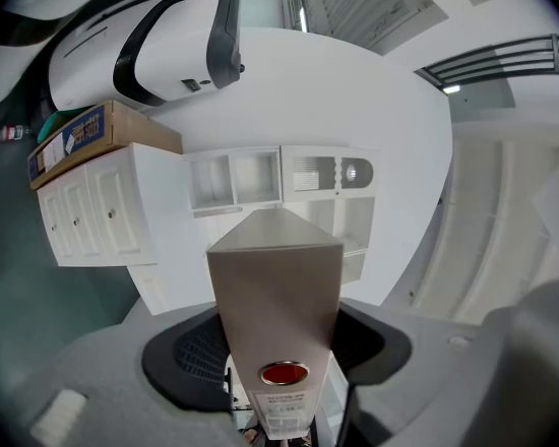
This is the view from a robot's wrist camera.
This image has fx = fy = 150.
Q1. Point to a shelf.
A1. (254, 180)

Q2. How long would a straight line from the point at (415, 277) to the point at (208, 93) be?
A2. ~667 cm

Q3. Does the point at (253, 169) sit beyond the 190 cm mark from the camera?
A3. no

